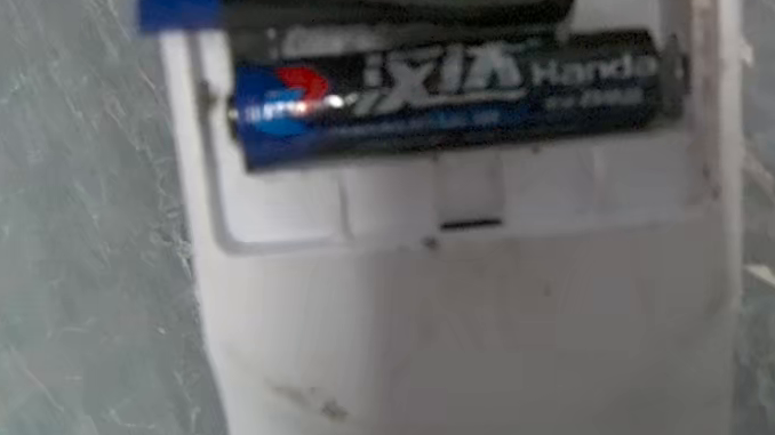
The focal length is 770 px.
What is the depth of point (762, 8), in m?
0.10
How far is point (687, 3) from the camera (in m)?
0.08
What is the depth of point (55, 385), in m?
0.31
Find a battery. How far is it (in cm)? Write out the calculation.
Position in the image: (518, 89)
Edges: (230, 118), (680, 71)
Apparent size = sqrt((680 - 230)^2 + (118 - 71)^2) = 452 px
Actual size: about 4.5 cm
Distance = focal length * actual size / apparent size = 770 * 4.5 / 452 = 7.7 cm
